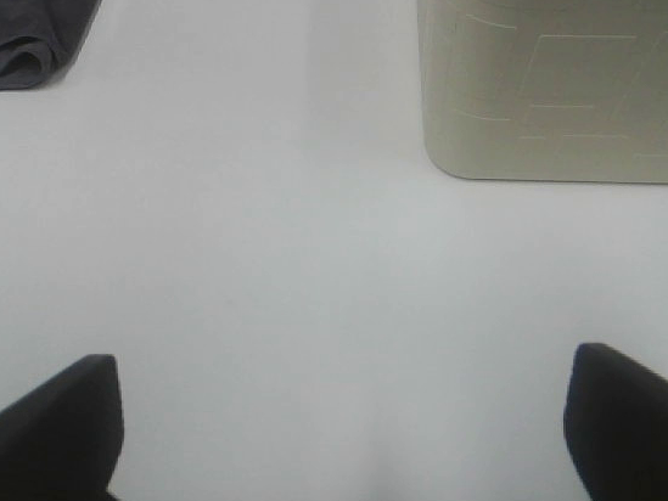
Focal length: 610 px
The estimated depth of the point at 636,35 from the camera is 29.1 cm.
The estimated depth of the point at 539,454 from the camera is 32.2 cm.
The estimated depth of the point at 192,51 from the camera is 48.6 cm.
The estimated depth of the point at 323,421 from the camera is 33.3 cm.
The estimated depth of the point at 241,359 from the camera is 35.2 cm.
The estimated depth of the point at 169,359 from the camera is 35.3 cm.
